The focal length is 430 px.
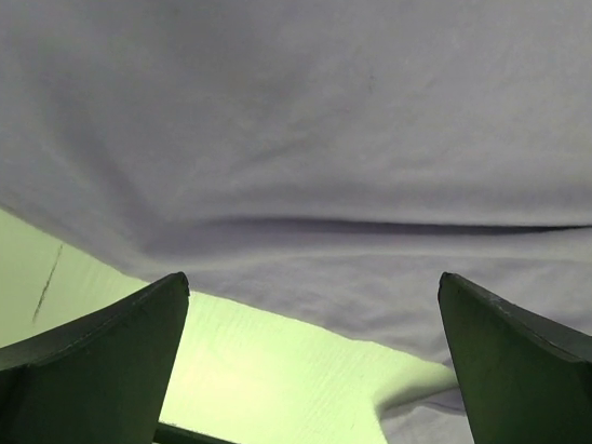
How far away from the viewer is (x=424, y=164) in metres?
0.219

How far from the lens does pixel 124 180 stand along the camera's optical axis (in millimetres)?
207

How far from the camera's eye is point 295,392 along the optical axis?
266mm

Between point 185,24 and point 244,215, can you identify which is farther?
point 244,215

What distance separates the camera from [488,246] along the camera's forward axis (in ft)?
0.791

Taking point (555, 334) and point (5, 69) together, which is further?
point (5, 69)

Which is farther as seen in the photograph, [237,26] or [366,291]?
[366,291]

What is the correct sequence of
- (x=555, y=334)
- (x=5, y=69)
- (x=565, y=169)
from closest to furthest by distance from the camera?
(x=555, y=334)
(x=5, y=69)
(x=565, y=169)

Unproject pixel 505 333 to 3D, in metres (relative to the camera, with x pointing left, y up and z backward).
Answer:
(-0.047, -0.025, -0.094)

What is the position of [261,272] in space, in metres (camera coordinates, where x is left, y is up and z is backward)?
(0.019, -0.028, -0.232)

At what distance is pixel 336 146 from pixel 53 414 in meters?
0.165

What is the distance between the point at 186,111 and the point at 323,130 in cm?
6.5

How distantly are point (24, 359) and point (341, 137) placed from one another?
16.4 centimetres

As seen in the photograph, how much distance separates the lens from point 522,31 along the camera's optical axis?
20.0cm

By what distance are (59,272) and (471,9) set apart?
23.9cm

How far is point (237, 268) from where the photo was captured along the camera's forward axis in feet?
0.753

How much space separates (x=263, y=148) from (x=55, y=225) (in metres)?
0.108

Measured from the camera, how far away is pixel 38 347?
8.5 cm

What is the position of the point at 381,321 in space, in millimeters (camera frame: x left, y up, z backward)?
(-51, -60, -252)

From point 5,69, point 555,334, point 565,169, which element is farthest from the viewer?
point 565,169

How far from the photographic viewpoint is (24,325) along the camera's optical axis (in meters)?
0.229

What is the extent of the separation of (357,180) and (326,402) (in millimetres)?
148

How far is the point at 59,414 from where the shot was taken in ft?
0.253
